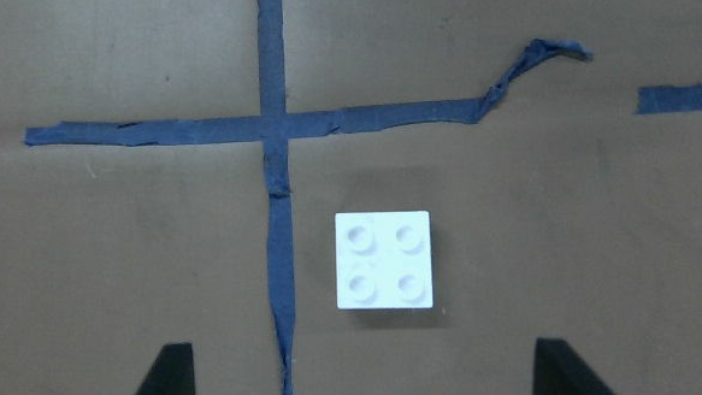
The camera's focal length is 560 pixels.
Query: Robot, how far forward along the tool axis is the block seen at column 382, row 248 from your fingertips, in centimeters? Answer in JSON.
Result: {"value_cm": 3.1}
